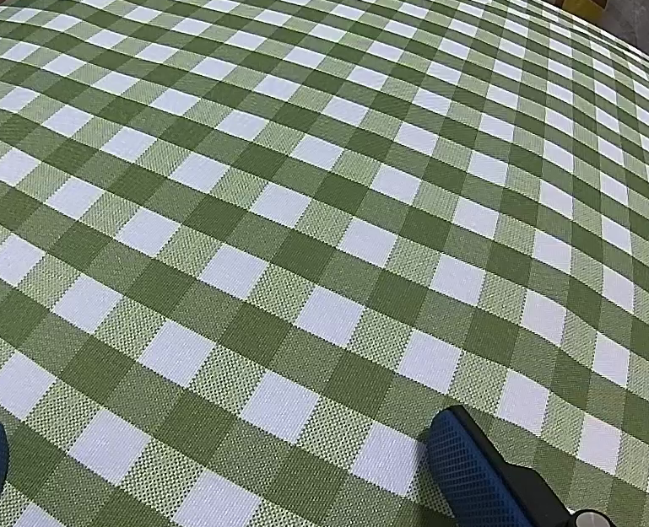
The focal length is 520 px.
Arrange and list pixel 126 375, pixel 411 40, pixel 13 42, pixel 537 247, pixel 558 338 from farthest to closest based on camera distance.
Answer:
pixel 411 40 → pixel 13 42 → pixel 537 247 → pixel 558 338 → pixel 126 375

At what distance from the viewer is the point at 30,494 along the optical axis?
9.3cm

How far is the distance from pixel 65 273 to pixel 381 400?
3.58 inches

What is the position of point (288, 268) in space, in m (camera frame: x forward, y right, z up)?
(0.142, -0.010, -0.001)

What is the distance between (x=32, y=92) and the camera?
17.5 cm

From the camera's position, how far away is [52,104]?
171 mm

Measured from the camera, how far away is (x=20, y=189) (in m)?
0.144

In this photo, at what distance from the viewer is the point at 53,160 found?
6.07 inches

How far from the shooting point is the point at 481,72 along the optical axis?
0.755 ft

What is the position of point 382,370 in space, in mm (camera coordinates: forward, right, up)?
(128, 15, -27)

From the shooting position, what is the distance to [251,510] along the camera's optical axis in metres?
0.102

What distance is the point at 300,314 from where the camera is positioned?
134 millimetres

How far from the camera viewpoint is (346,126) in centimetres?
18.5

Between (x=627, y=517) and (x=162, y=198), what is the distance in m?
0.166

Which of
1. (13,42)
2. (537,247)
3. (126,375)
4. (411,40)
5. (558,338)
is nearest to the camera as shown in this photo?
(126,375)

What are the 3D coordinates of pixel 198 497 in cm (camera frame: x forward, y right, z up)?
(10.2, -2.6, -5.1)

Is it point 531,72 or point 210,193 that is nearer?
point 210,193

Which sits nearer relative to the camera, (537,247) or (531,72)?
(537,247)

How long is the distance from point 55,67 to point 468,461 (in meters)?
0.209

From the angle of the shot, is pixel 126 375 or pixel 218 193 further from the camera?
pixel 218 193

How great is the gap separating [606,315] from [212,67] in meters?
0.175

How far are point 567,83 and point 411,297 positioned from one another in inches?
7.15
